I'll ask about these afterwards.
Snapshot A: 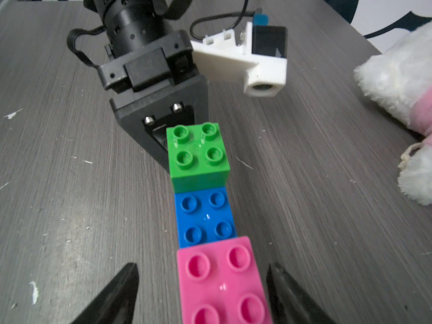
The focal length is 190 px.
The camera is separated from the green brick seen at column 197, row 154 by 10.2 cm.
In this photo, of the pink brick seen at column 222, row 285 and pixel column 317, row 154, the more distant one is pixel column 317, row 154.
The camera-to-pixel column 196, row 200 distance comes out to 10.4 cm.
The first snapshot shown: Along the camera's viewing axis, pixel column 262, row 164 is 21.9 cm out.
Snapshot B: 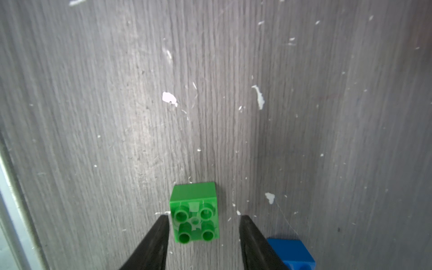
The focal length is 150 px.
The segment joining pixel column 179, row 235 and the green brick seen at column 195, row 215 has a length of 1.5 cm.
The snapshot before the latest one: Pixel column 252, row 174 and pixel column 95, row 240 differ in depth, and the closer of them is pixel column 95, row 240.
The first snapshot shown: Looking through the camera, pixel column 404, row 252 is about 18.3 cm away.
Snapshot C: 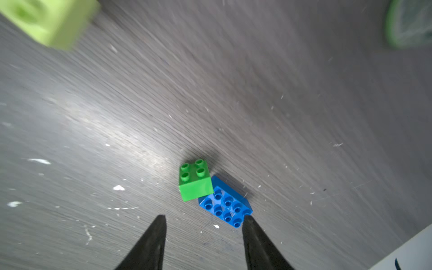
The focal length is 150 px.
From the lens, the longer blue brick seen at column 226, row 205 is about 17.1 cm away.
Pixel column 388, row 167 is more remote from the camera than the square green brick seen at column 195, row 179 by 7.9 cm.
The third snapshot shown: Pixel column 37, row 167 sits 15.0 cm from the camera.
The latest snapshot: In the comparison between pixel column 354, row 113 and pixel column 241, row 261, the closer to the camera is pixel column 354, row 113.
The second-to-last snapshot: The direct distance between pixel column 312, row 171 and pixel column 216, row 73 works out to 10.0 cm.
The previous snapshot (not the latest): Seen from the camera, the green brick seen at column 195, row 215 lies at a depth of 9.8 cm.
